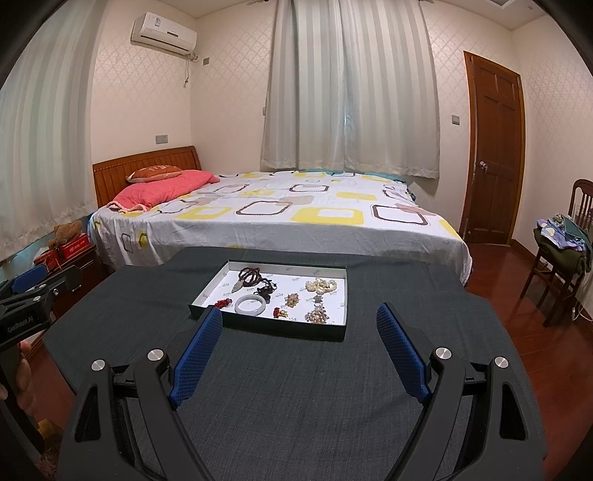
dist the surface at x=299, y=175 to the surface at x=408, y=72	4.7 ft.
depth to the surface at x=336, y=171	6.3 ft.
the surface at x=169, y=187 camera distance	4.5 ft.
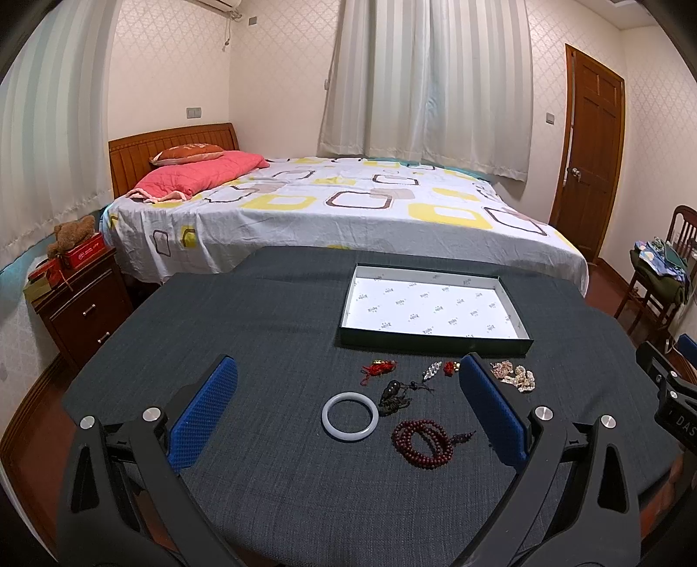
dist the surface at x=186, y=370 to the surface at x=260, y=403	0.5 ft.
depth to the surface at x=186, y=370	1.1 ft.
the surface at x=310, y=92 camera distance	5.7 ft.
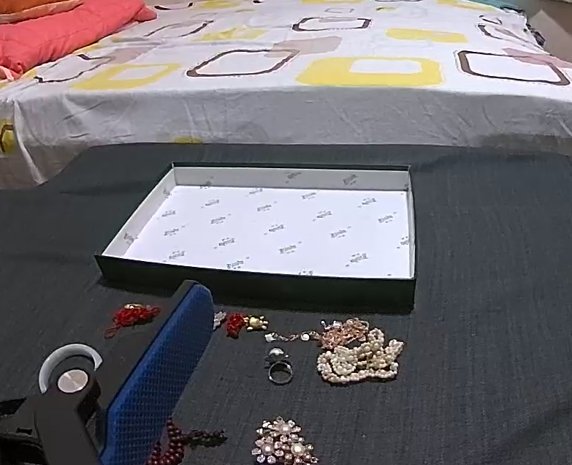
dist the surface at x=79, y=267 to the surface at x=378, y=446	1.2 ft.
depth to the surface at x=365, y=119	2.3 ft.
the surface at x=378, y=446 camera distance	0.9 ft.
